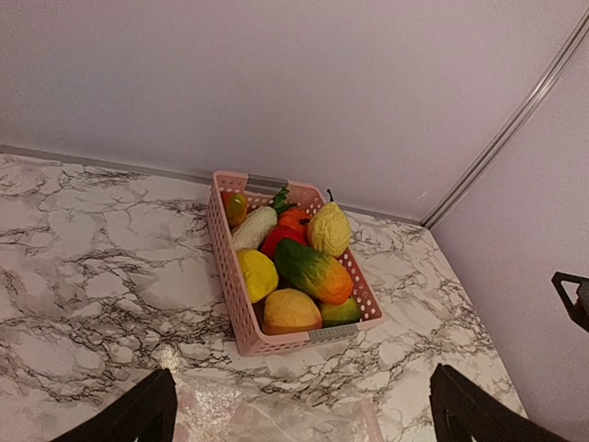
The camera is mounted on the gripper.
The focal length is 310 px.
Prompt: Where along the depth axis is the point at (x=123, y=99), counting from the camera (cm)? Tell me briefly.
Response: Close to 44.3 centimetres.

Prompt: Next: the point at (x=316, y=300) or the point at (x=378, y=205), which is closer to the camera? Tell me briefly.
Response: The point at (x=316, y=300) is closer.

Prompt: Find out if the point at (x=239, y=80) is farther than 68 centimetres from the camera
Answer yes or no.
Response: No.

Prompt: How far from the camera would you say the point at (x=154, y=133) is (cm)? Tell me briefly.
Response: Somewhere near 50.9 centimetres.

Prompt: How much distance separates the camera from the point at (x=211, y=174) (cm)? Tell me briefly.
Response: 60.7 centimetres or so.

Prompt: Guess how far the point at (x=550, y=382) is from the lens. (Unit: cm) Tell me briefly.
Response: It's about 52.9 centimetres away.

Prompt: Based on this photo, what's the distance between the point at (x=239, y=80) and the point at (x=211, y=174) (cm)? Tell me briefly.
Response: About 20.3 centimetres.

